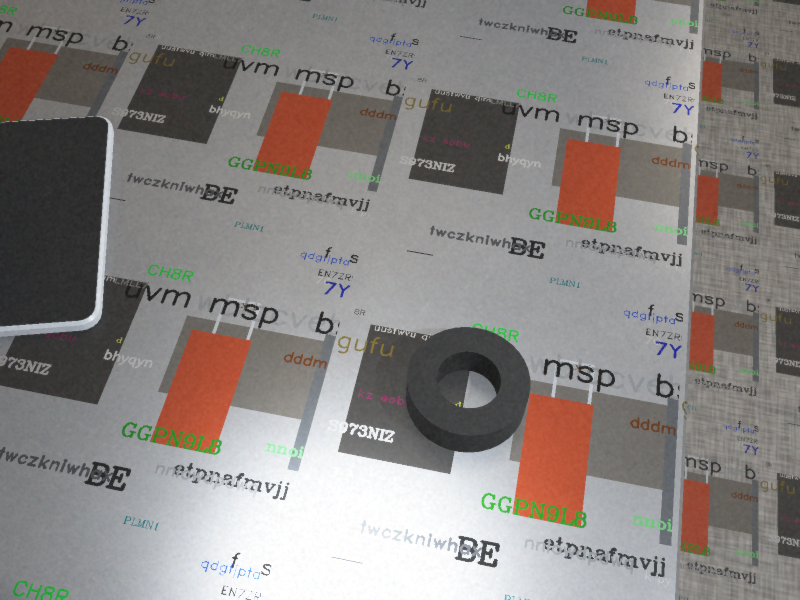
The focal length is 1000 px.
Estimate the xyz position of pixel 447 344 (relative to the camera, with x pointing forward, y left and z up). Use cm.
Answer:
(50.6, -2.4, -2.3)

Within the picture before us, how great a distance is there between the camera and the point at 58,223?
1.823 ft

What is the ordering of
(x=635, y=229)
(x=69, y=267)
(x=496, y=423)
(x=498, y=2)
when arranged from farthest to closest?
(x=498, y=2) → (x=635, y=229) → (x=69, y=267) → (x=496, y=423)

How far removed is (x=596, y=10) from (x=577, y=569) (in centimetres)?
39.1

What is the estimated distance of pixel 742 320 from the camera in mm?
1502

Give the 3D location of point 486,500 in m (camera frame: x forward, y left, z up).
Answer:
(0.480, -0.042, -0.096)

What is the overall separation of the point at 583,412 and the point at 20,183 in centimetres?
34.0

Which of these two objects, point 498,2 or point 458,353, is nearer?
point 458,353

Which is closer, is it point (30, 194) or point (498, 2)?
point (30, 194)

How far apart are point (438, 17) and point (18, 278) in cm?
32.1

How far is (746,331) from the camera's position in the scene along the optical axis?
1491 millimetres

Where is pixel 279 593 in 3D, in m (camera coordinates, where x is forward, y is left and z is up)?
(0.452, 0.055, -0.133)

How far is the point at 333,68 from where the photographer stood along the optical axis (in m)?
0.641

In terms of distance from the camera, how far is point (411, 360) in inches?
19.69

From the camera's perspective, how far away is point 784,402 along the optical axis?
1426 millimetres

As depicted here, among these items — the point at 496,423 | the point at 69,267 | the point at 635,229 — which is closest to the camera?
the point at 496,423

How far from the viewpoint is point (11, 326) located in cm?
51.8

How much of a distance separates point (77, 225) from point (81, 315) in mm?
61

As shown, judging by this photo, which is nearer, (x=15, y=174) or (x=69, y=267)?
(x=69, y=267)

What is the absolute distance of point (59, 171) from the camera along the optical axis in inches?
22.70

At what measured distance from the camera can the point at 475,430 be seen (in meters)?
0.479

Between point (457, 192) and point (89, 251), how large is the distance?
0.691 ft

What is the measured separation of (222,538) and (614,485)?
18.9 cm
